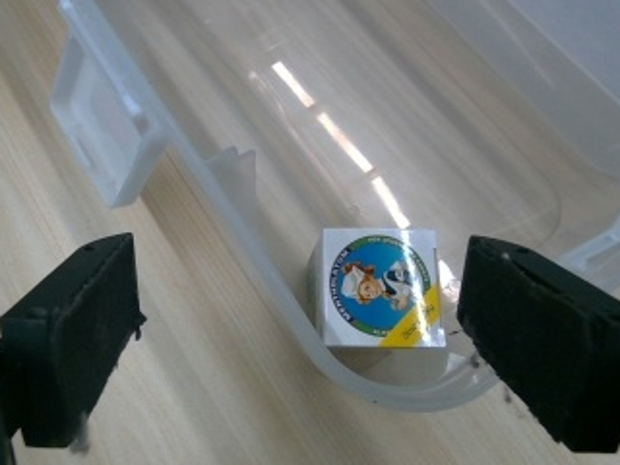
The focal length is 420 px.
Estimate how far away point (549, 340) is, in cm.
7.0
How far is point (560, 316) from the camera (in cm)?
6.8
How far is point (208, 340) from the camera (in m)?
0.22
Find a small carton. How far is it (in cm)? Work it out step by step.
Pixel: (374, 264)
Opposite edges: (314, 288), (438, 288)
Size in pixels = 438 - 314 = 124 px
Physical size ≈ 4.6 cm
Depth = focal length * physical size / size in pixels = 420 * 4.6 / 124 = 15.6 cm
